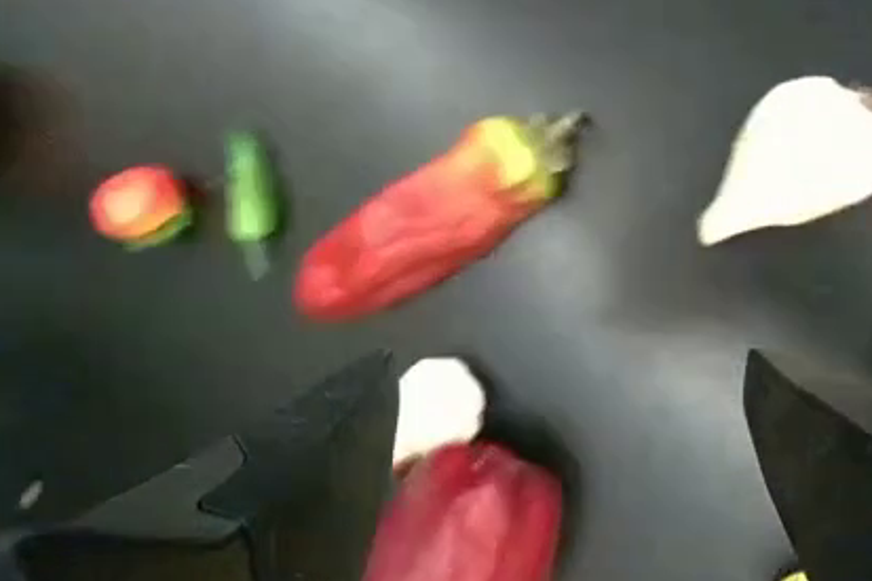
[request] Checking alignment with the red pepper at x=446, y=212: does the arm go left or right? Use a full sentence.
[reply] Relative to my fingers, the red pepper at x=446, y=212 is on my left.
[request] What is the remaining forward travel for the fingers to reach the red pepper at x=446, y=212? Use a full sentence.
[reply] Moving straight along its axis, the tool tip reaches the level of the red pepper at x=446, y=212 after 14.2 centimetres.
